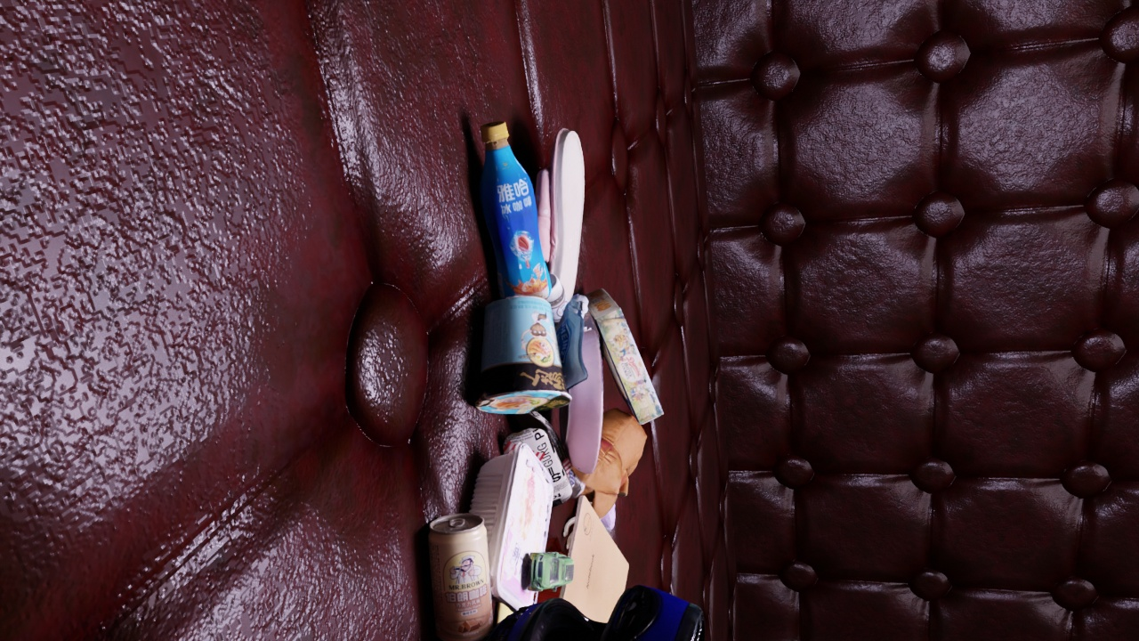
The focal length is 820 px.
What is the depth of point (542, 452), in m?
1.03
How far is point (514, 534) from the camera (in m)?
0.90
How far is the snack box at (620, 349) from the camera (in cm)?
128.0
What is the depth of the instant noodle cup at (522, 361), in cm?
94.4
